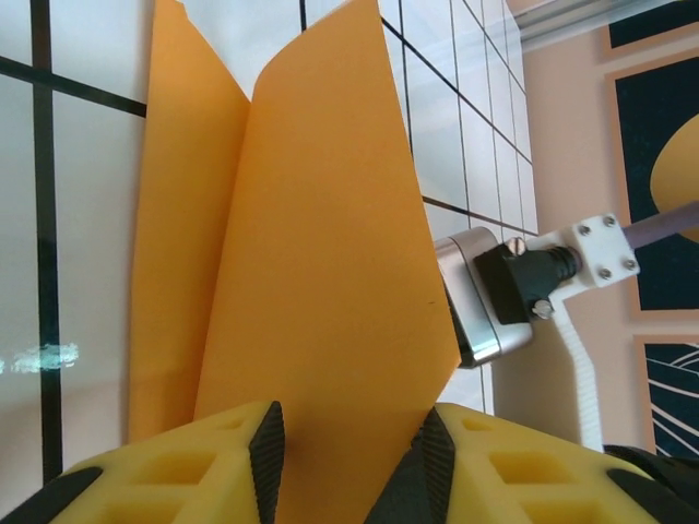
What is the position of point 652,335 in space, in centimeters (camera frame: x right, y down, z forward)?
(39.0, 9.1, 54.6)

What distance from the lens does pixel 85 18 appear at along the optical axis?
0.356 ft

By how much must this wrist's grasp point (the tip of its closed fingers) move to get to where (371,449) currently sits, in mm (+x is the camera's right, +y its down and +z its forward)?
(4, 4, -4)

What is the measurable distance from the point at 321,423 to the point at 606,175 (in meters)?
0.621

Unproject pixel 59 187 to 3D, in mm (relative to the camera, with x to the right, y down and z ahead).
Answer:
(-68, -18, 100)

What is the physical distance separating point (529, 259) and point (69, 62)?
13.0 cm

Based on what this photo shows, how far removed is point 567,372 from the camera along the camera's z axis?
121mm

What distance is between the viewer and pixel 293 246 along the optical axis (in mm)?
107

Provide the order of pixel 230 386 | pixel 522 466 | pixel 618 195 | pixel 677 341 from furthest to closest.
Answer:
pixel 618 195 → pixel 677 341 → pixel 230 386 → pixel 522 466

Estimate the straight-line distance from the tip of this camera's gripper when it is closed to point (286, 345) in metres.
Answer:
0.024

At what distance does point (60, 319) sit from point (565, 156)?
650mm

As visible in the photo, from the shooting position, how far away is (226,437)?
0.245ft

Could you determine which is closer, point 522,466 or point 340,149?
point 522,466

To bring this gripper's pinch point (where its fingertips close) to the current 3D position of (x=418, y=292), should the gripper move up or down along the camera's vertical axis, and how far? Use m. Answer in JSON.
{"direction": "up", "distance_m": 0.029}

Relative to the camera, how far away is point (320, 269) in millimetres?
102

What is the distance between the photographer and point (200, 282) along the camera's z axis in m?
0.130

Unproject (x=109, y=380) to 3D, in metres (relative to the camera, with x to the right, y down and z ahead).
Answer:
(-0.059, 0.029, 0.106)

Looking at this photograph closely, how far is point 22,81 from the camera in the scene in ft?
0.314

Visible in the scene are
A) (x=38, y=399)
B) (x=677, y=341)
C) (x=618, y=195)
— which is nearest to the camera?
(x=38, y=399)

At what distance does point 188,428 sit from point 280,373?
29 millimetres

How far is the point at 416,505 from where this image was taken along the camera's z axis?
0.340 feet

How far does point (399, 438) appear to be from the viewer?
0.288 feet

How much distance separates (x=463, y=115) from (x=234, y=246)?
0.962 ft

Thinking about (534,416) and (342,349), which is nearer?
(342,349)

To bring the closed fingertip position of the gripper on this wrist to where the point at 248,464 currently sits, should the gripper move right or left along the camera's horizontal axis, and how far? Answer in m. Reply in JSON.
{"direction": "left", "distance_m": 0.018}

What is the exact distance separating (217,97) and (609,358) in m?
0.604
